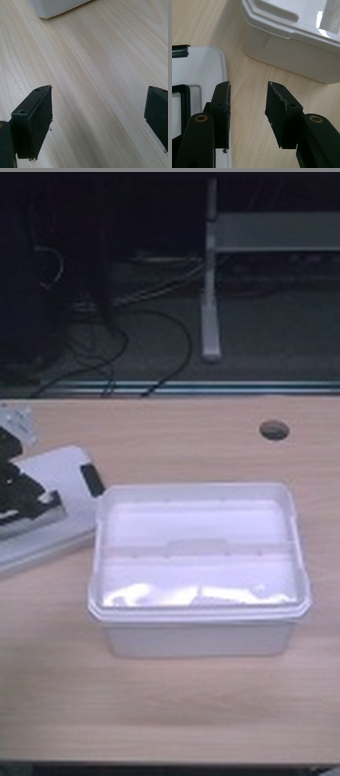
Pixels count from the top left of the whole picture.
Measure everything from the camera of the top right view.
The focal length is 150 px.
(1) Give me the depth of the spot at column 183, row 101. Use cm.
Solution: around 19.2 cm
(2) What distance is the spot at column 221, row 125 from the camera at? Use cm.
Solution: around 7.5 cm
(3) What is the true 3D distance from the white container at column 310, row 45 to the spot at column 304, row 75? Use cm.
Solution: around 10.7 cm
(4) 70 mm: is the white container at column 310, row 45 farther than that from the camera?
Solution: yes
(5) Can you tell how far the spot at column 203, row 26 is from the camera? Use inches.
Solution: around 10.4 in
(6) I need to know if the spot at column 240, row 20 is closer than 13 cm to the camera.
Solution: no
